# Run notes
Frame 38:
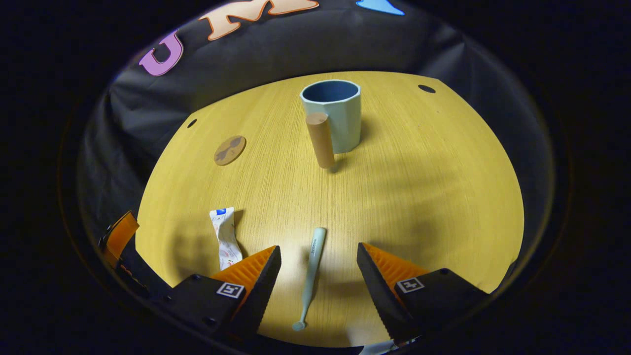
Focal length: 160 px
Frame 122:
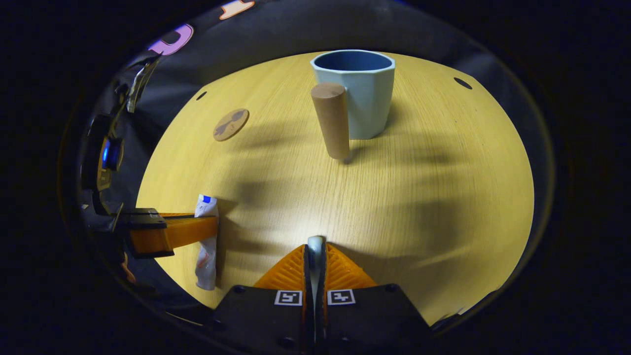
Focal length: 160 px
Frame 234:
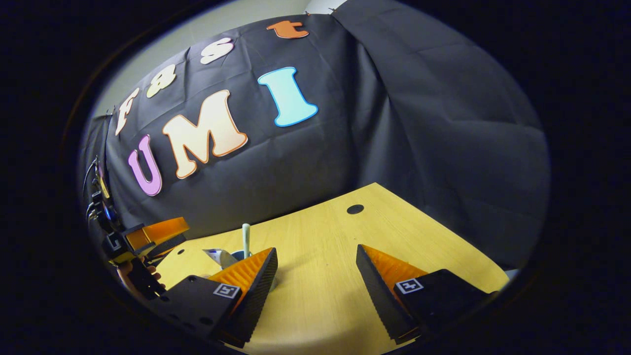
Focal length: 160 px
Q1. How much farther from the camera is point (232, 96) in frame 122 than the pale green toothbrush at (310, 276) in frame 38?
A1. 14.8 cm

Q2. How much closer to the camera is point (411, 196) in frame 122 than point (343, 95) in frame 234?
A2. 39.8 cm

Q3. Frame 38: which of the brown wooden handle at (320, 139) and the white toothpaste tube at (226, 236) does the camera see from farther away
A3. The white toothpaste tube

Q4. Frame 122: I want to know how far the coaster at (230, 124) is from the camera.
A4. 23.7 cm

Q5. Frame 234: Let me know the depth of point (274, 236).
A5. 43.9 cm

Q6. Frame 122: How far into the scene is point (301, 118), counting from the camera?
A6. 20.4 cm

